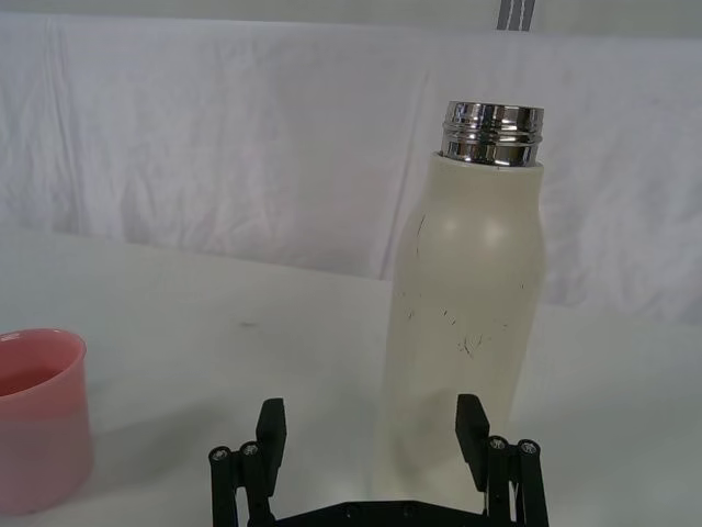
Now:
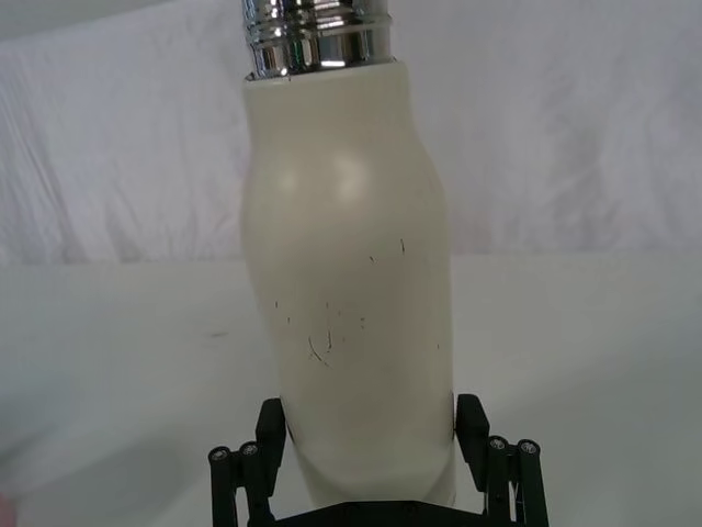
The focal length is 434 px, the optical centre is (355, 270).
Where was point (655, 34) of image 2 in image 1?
[639, 146]
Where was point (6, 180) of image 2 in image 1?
[26, 141]
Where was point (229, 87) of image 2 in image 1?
[278, 106]
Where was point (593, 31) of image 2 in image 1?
[595, 132]
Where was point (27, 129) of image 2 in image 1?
[65, 99]
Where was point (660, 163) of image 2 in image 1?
[628, 246]
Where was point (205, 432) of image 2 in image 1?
[246, 410]
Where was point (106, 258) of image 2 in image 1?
[112, 235]
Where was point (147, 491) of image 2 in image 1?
[202, 452]
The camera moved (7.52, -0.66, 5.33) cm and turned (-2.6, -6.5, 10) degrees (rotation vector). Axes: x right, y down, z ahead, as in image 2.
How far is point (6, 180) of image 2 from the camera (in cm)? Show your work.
Match in image 1: (26, 141)
Lens distortion: small
With the camera's turn undone = (26, 141) rotated by (2.6, 6.5, -10) degrees = (77, 182)
Parallax in x = 77 − 6 = 71 px
Pixels from centre = 77 − 355 = -278 px
Depth = (focal length × move right − pixels from centre × move ahead) ÷ parallax = (434 × 7.52 − (-278) × 5.33) ÷ 71 = (3263.68 − (-1481.74)) ÷ 71 = 4745.42 ÷ 71 = 66.8 cm
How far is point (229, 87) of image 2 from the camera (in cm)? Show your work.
Match in image 1: (278, 106)
Lens distortion: small
With the camera's turn undone = (278, 106) rotated by (2.6, 6.5, -10) degrees = (298, 98)
Parallax in x = 298 − 229 = 69 px
Pixels from centre = 298 − 355 = -57 px
Depth = (focal length × move right − pixels from centre × move ahead) ÷ parallax = (434 × 7.52 − (-57) × 5.33) ÷ 69 = (3263.68 − (-303.81)) ÷ 69 = 3567.49 ÷ 69 = 51.7 cm
